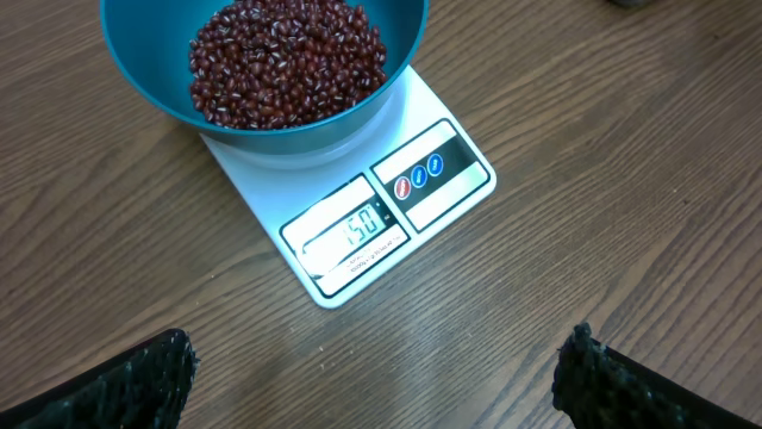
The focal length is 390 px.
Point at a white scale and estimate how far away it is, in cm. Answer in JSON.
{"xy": [350, 201], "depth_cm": 25.6}
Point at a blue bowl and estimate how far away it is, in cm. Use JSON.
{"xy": [151, 28], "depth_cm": 21.9}
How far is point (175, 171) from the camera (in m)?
0.276
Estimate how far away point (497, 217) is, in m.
0.279
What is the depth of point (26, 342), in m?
0.240
